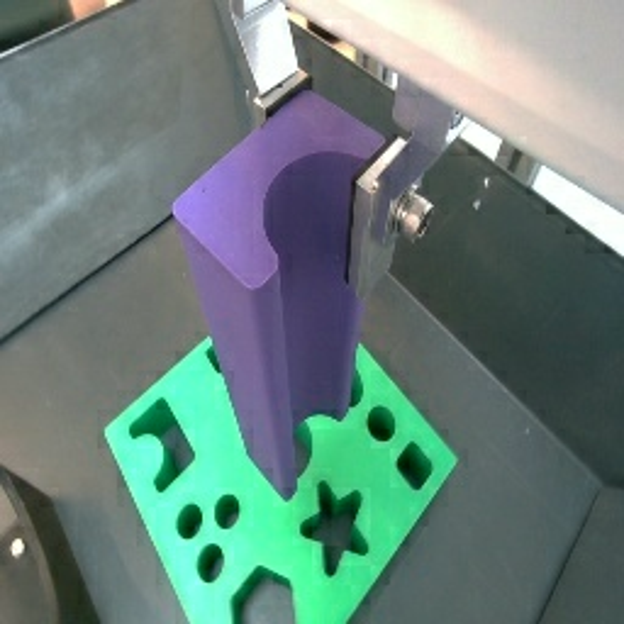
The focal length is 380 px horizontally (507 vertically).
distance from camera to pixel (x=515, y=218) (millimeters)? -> 340 millimeters.
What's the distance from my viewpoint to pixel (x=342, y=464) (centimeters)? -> 33.5 centimeters.
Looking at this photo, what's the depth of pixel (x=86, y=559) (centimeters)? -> 34.9 centimeters.
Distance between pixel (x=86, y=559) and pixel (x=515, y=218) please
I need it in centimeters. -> 45.7 centimeters.
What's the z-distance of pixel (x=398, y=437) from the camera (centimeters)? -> 34.6 centimeters.
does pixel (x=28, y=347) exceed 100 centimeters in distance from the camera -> No.
